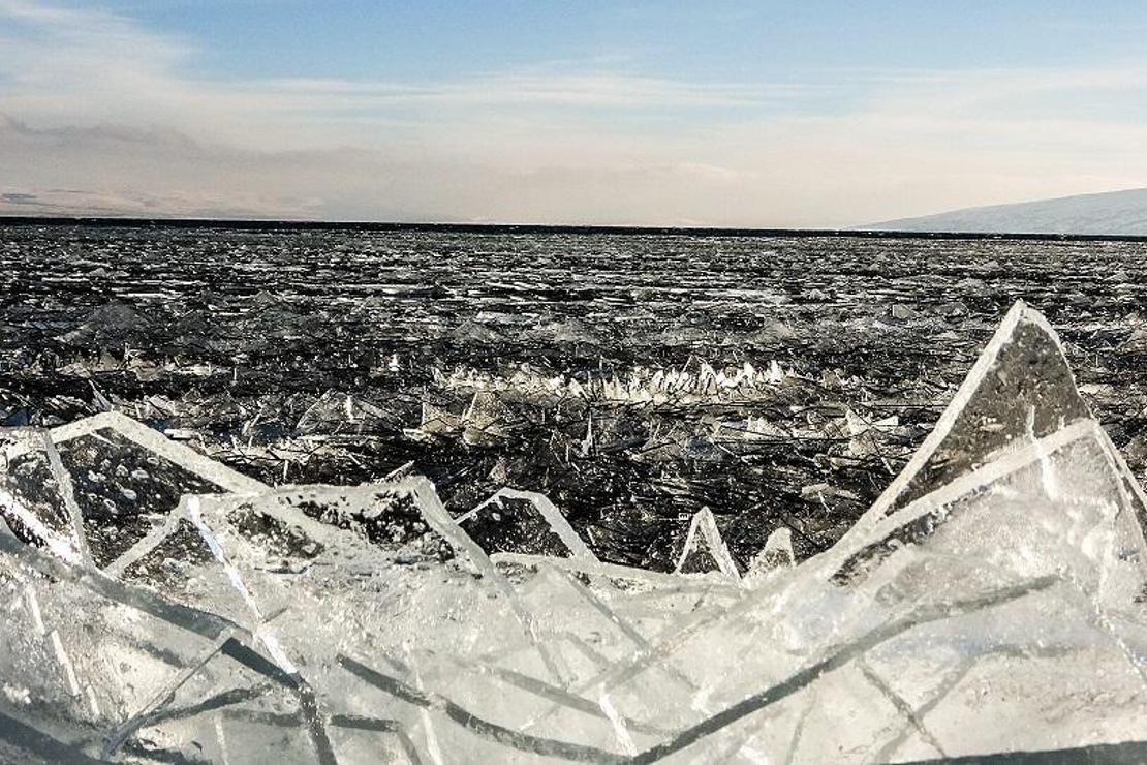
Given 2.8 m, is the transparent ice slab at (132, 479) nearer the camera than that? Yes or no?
yes

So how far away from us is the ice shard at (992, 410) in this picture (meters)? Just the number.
1.79

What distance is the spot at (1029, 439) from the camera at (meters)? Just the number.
1.77

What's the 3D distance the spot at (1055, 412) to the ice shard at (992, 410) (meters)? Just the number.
0.07

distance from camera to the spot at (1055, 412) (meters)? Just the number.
1.78

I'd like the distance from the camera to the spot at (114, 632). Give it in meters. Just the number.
1.73

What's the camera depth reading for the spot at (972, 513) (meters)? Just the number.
1.76

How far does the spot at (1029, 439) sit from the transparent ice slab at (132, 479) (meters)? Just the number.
1.14

